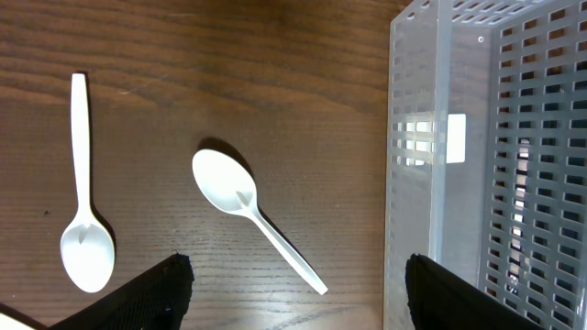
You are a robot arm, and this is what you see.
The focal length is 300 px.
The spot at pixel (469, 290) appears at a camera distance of 6.8 cm.
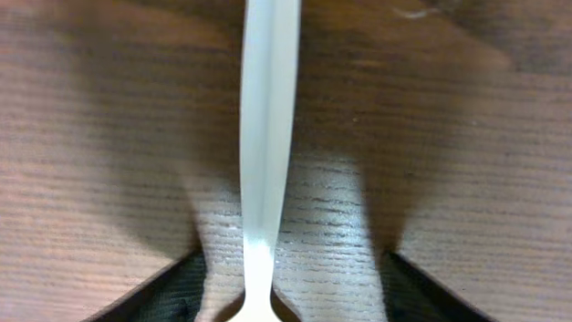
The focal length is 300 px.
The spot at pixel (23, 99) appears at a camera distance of 7.1 cm.
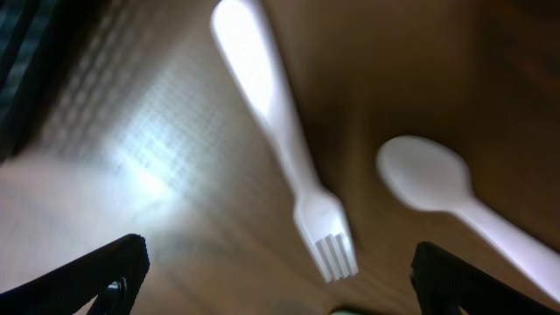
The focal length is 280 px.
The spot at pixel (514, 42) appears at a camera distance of 13.5 cm.
